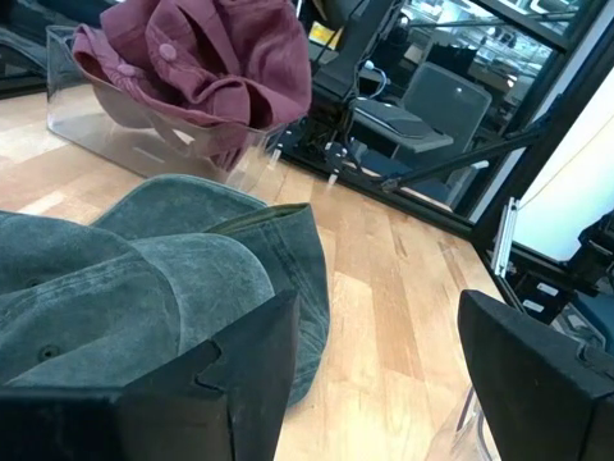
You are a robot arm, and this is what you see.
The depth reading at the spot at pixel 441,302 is 0.533 m.
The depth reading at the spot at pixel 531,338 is 0.072 m.
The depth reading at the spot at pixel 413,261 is 0.607 m.
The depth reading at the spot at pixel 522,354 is 0.070 m.
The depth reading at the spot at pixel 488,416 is 0.083 m.
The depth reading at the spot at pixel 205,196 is 0.373 m.
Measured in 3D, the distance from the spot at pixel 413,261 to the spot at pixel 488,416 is 0.538 m.
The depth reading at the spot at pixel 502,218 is 0.755 m.
